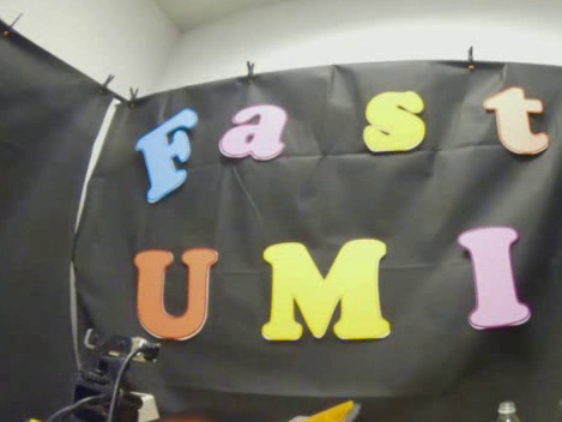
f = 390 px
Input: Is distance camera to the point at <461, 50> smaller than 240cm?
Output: Yes
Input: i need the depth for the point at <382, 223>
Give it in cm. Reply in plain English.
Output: The camera sees the point at <382, 223> at a depth of 105.4cm.
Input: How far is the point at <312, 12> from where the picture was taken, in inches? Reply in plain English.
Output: The distance between the lens and the point at <312, 12> is 73.3in.
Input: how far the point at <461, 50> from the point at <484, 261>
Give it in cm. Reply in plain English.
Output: The 3D distance between the point at <461, 50> and the point at <484, 261> comes to 98.5cm.
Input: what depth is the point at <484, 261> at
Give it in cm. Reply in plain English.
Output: Looking through the camera, the point at <484, 261> is about 88.7cm away.
